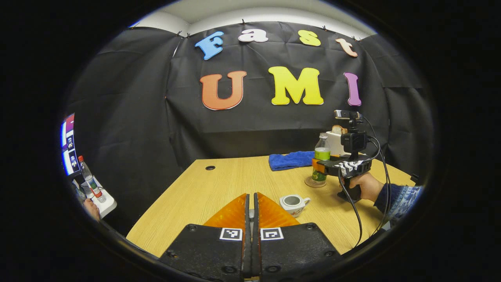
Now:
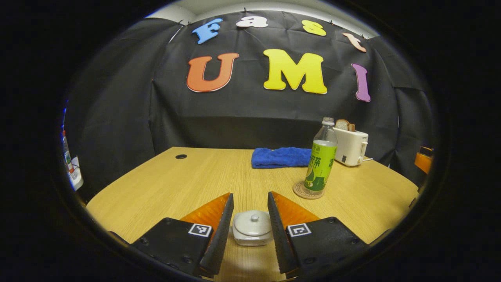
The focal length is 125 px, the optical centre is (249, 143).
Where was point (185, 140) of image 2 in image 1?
[206, 153]
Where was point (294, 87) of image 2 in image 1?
[296, 101]
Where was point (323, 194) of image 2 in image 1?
[326, 183]
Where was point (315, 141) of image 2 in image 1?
[316, 149]
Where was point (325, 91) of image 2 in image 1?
[321, 102]
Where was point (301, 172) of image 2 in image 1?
[309, 170]
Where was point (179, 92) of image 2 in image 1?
[196, 110]
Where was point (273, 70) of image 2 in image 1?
[278, 87]
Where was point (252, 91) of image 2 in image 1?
[262, 107]
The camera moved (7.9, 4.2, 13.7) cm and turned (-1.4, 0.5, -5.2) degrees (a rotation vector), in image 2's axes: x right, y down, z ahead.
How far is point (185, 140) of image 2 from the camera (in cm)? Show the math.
Match in image 1: (206, 153)
Lens distortion: too large to triangulate
Depth: about 65.4 cm
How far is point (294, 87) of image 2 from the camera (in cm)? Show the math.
Match in image 1: (296, 101)
Lens distortion: too large to triangulate
Depth: about 54.1 cm
